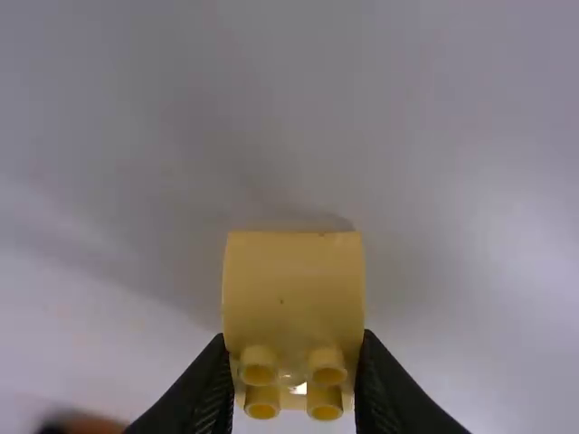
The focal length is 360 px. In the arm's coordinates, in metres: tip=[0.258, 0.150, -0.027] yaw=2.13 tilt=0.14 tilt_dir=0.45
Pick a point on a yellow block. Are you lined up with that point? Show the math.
Yellow block: at (292, 306)
Spot straight below the gripper: (293, 351)
Error right in the picture ≈ 0.000 m
Error up in the picture ≈ 0.024 m
Picture right, in the arm's axes = (cos(yaw), sin(yaw)) = (cos(2.13), sin(2.13)) = (-0.531, 0.848)
Picture up, in the arm's axes = (-sin(yaw), cos(yaw)) = (-0.848, -0.531)
Move = error right * picture right + error up * picture up = 0.000 * (-0.531, 0.848) + 0.024 * (-0.848, -0.531) = (-0.020, -0.013) m
Target = tip + move = (0.258, 0.150) + (-0.020, -0.013) = (0.238, 0.137) m
Length of the move = sqrt((-0.020)^2 + (-0.013)^2) = 0.024 m
Lined up (within 0.02 m)? 0.024 >= 0.02, so no
